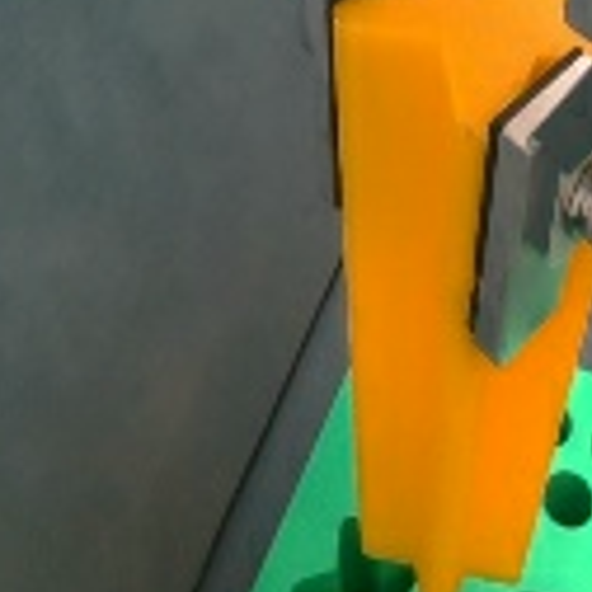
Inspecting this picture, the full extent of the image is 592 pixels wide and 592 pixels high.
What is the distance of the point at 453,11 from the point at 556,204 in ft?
0.11

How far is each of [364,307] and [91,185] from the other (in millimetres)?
235

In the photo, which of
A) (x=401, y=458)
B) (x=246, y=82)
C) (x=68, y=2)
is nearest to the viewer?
(x=401, y=458)

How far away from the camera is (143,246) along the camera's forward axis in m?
0.37

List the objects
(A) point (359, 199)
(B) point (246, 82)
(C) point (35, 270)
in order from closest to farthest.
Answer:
1. (A) point (359, 199)
2. (C) point (35, 270)
3. (B) point (246, 82)

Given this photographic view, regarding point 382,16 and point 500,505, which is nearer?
point 382,16

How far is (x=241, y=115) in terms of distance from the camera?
434mm

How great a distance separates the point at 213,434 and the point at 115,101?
133mm

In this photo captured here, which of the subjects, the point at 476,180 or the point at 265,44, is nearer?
the point at 476,180

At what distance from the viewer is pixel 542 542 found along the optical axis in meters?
0.28

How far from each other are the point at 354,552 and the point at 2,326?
165 millimetres

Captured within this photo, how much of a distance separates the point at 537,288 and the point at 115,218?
0.27 metres

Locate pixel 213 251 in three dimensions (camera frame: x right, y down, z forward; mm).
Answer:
(-42, -17, 398)

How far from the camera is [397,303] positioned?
0.515 ft

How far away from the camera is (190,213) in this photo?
39.5 centimetres

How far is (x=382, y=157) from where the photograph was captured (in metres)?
0.14

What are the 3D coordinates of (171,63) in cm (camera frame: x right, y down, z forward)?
(-6.5, -9.2, 41.2)

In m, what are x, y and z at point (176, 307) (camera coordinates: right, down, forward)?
(-0.058, 0.005, 0.376)

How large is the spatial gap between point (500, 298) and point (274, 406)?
27.4cm

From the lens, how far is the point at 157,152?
0.39 meters

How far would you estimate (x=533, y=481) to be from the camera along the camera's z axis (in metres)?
0.18

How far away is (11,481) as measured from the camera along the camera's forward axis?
30.9 cm

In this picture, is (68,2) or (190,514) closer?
(190,514)
